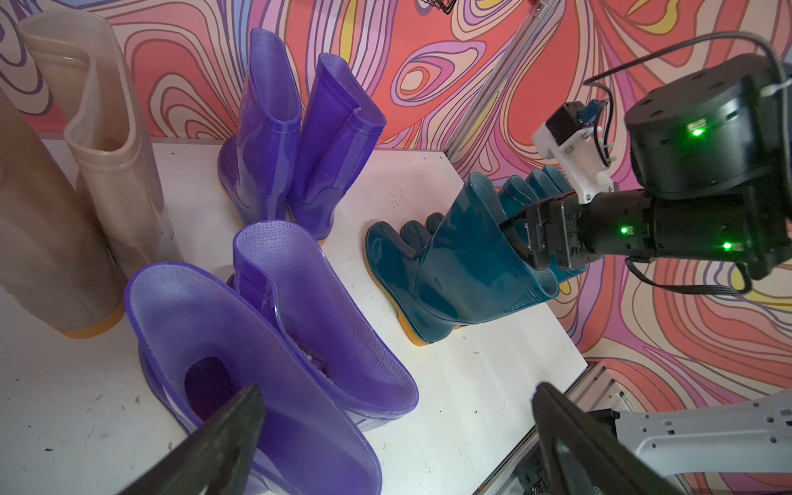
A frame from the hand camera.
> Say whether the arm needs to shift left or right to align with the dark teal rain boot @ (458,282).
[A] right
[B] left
A
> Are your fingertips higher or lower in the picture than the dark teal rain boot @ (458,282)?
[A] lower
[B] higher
A
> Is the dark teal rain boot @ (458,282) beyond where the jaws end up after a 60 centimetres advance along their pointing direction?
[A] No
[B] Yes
A
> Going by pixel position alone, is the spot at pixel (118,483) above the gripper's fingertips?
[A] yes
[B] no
B
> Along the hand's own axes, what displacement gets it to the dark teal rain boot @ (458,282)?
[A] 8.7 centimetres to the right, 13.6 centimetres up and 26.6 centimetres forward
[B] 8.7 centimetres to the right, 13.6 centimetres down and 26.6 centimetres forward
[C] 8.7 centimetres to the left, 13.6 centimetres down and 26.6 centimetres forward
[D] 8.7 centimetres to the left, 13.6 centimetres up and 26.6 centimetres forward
B
